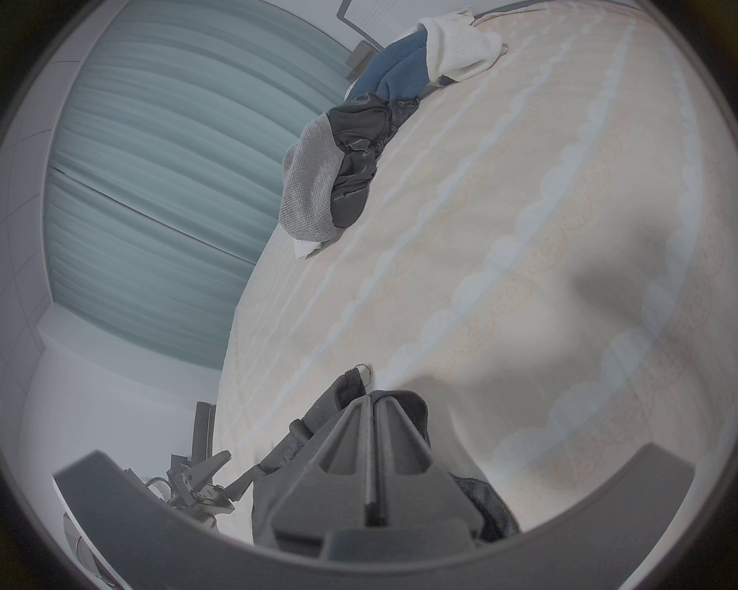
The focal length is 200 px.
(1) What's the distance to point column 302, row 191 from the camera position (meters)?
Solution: 0.233
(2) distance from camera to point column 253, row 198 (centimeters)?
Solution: 120.1
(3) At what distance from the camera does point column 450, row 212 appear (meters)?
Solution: 0.135
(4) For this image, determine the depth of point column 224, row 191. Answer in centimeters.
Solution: 109.6
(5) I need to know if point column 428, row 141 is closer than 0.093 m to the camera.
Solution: no
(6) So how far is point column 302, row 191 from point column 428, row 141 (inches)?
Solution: 6.6
